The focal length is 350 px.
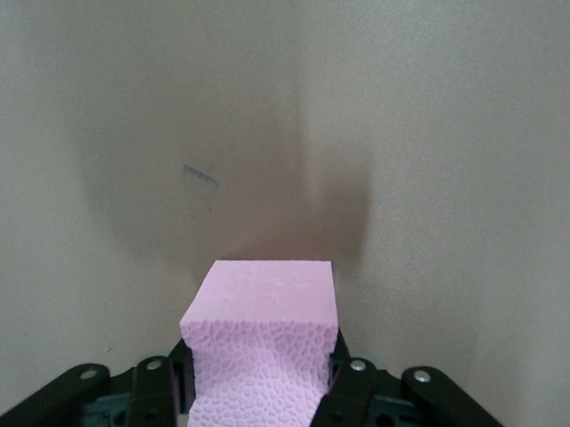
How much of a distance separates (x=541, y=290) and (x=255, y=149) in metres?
0.16

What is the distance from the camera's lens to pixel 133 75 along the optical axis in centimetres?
16.3

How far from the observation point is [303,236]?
0.575ft

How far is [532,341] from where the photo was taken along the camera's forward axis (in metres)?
0.18

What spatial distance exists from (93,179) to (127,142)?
0.091 feet

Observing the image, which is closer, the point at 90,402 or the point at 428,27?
the point at 90,402

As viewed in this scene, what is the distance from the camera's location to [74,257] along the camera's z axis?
189mm

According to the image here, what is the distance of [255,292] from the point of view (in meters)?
0.14

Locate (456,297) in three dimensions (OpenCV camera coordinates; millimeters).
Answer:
(87, 41, 176)

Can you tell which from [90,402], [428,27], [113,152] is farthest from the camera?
[113,152]

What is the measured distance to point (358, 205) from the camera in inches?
6.67

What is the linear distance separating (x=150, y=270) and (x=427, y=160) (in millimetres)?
153

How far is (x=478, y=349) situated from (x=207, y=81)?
19.4cm

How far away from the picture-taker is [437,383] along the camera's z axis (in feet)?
0.34

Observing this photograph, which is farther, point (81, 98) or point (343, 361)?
point (81, 98)

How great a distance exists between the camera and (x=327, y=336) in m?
0.12

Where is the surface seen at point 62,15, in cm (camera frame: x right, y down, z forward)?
(-10.5, -9.4, 16.0)
